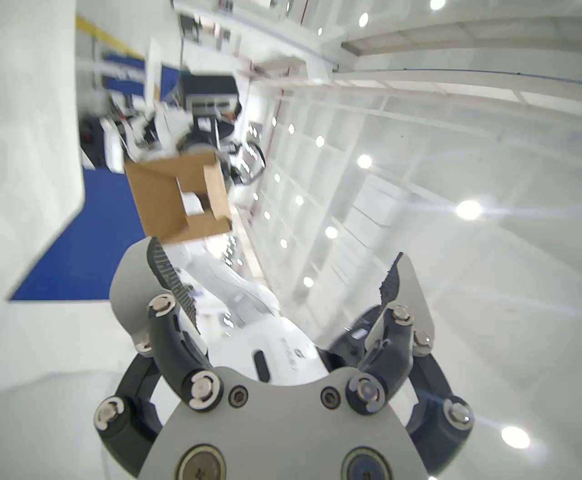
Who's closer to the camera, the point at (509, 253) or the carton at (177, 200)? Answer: The carton at (177, 200).
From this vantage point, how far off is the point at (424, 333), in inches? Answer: About 3.2in.
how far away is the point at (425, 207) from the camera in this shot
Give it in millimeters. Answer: About 4682mm.
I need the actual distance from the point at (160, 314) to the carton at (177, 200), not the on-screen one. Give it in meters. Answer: About 0.153m.
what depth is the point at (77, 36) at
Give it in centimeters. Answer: About 158.7cm.
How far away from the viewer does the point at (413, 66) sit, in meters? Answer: About 4.105m.
